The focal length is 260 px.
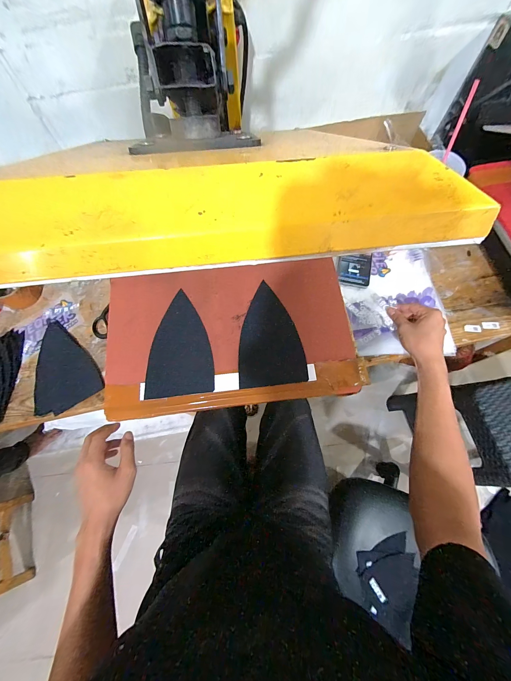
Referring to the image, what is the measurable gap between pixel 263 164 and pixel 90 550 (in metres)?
0.507

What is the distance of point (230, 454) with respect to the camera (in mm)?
625

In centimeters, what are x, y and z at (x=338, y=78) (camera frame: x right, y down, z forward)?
(17.6, -55.9, 55.8)

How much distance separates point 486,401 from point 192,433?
0.880 m

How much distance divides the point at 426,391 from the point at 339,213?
0.390m

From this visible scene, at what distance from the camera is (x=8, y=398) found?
1.811 ft

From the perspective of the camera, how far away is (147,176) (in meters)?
0.158

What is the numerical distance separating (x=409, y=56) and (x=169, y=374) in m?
0.798

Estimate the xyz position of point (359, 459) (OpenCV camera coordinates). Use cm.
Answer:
(45.8, 52.1, 114.9)

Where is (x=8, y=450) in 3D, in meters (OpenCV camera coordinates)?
(-1.070, 0.477, 1.135)

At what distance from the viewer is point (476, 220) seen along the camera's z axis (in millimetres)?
168

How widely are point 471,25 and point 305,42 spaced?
1.106 ft

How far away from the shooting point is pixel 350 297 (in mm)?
578

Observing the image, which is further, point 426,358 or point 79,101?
point 79,101

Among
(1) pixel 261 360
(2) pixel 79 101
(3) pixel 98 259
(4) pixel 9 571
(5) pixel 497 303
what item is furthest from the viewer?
(4) pixel 9 571

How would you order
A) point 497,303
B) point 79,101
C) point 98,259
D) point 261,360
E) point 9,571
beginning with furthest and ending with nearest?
point 9,571 → point 497,303 → point 79,101 → point 261,360 → point 98,259

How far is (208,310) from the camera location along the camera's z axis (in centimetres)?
42.6

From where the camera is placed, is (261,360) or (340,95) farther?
(340,95)

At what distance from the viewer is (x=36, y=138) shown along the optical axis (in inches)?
20.75

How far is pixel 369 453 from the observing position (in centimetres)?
116.3

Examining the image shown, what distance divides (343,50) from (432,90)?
25.3 cm

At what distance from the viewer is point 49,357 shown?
0.562 meters

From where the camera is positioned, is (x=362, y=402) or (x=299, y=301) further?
(x=362, y=402)
